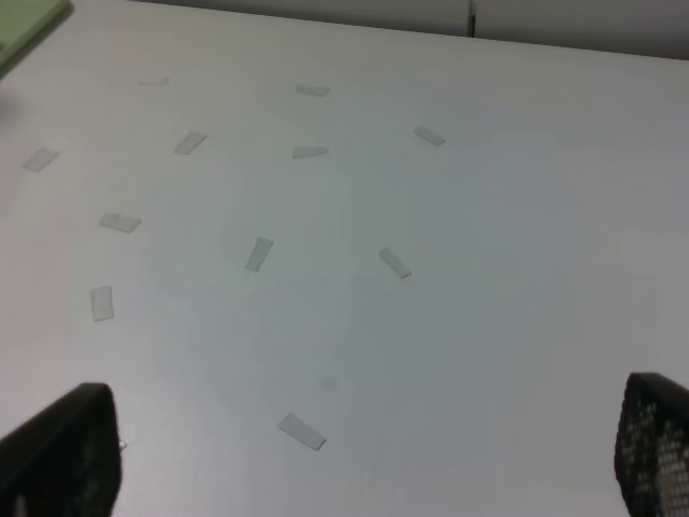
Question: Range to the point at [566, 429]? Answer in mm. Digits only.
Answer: 395

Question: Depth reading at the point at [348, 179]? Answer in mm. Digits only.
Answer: 555

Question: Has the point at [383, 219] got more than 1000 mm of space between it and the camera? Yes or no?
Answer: no

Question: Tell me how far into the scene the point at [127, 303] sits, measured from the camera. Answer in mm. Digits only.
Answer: 483

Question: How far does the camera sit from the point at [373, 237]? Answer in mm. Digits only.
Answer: 509

